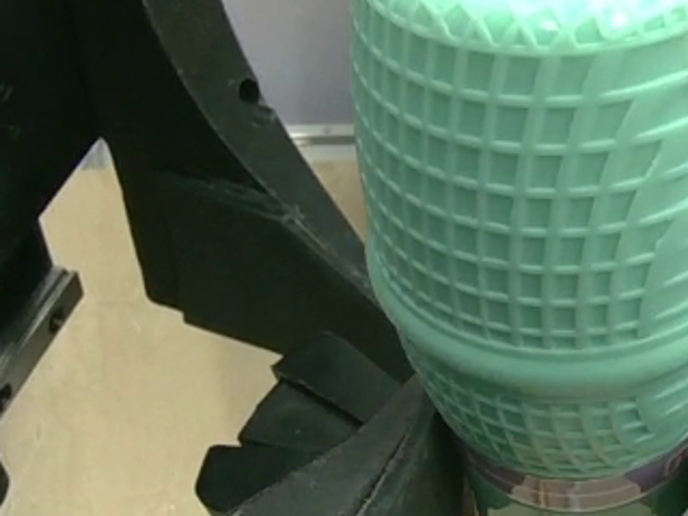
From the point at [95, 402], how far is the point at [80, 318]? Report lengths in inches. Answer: 2.0
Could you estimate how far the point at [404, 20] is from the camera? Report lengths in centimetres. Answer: 7.6
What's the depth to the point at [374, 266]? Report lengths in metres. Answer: 0.100
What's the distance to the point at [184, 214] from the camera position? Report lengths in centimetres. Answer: 19.3
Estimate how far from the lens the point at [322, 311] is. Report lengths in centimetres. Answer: 19.9
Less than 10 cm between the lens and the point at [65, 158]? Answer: No.
